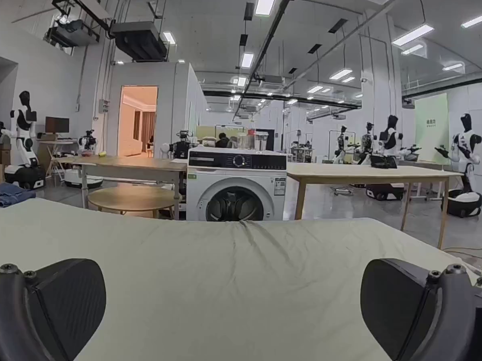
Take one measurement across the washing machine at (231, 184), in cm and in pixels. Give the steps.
Real size ≈ 57.4 cm
Edges: (187, 182), (285, 188)
Size in pixels = √((285 - 187)² + (188 - 182)²) = 98 px
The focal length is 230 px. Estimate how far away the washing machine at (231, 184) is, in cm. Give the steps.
Depth = focal length · real size / size in pixels = 230 · 57.4 / 98 = 134.7 cm
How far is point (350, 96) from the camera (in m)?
8.32
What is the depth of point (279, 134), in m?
8.35
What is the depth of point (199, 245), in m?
0.66
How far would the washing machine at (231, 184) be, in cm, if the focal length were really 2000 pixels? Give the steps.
Depth = focal length · real size / size in pixels = 2000 · 57.4 / 98 = 1171.4 cm
